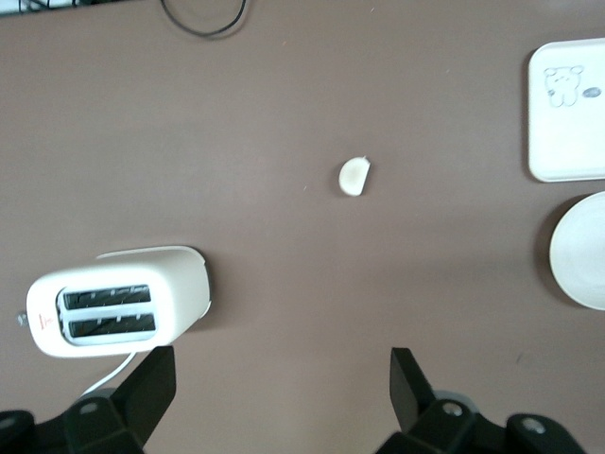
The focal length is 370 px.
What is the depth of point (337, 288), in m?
0.650
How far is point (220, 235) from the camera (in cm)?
65.4
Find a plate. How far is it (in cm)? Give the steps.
Location: (579, 236)
Edges: (577, 203), (577, 301)
Apparent span = 301 - 203 = 98 px
Physical span ≈ 16.5 cm
Distance from the camera = focal length * physical span / apparent span = 370 * 16.5 / 98 = 62.3 cm
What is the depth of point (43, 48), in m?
0.640
